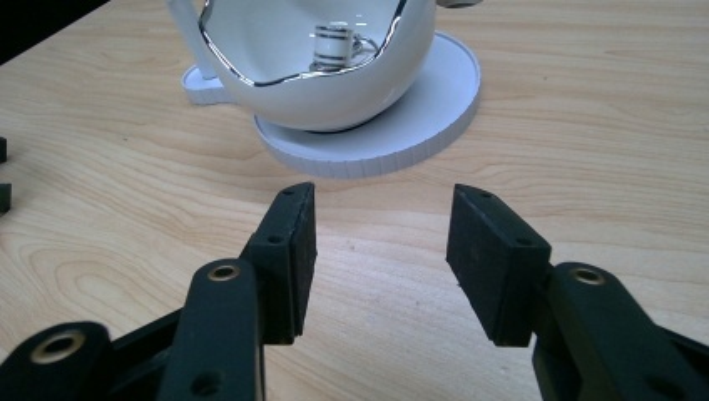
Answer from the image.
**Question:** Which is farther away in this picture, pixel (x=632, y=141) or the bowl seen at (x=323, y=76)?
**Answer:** Pixel (x=632, y=141).

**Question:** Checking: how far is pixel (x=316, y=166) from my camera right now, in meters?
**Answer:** 0.228 m or so.

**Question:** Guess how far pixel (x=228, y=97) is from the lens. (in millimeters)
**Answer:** 309 mm from the camera.

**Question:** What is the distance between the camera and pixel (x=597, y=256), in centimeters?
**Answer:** It's roughly 16.8 cm from the lens.

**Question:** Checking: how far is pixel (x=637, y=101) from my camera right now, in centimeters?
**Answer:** Maybe 22.5 cm.

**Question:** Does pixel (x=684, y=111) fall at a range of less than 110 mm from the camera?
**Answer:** No

